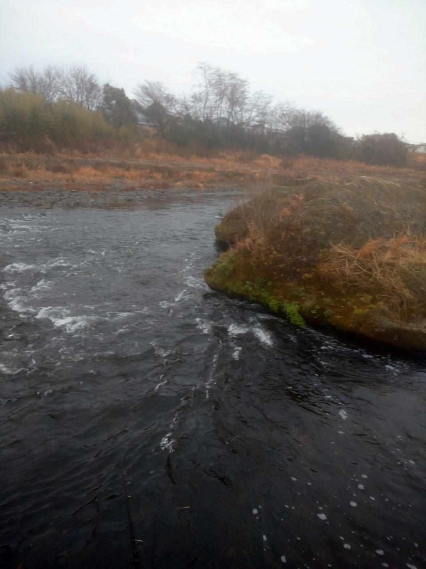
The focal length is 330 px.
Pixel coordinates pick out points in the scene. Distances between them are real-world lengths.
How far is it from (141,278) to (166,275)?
2.19ft

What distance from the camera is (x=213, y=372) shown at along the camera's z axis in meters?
5.27

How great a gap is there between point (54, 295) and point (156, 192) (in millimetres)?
17499

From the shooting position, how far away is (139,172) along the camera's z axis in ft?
95.5

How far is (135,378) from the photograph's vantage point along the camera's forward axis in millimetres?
5109

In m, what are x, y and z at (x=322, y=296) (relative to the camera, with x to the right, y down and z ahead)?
(2.25, 0.25, 6.84)

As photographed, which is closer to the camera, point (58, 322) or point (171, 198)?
point (58, 322)

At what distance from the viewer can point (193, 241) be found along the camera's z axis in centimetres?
1288

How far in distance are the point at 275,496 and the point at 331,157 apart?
50.8 meters

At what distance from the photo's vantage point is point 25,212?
16297 millimetres

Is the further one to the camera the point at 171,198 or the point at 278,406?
the point at 171,198

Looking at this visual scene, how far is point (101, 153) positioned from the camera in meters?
34.4

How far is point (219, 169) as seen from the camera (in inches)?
1406

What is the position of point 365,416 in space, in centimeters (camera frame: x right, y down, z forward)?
(207, 179, 453)

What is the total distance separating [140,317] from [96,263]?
3.88m

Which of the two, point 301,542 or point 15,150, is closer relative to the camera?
point 301,542

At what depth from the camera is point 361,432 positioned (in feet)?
14.0

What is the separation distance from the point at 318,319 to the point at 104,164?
28256 millimetres

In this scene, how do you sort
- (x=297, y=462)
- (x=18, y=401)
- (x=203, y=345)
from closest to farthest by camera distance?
(x=297, y=462), (x=18, y=401), (x=203, y=345)

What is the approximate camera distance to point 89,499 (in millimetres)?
3428

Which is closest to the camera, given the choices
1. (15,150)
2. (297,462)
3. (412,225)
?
(297,462)

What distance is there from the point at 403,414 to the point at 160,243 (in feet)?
31.4

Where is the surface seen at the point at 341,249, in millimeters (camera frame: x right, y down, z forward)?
(2865, -784, 7422)
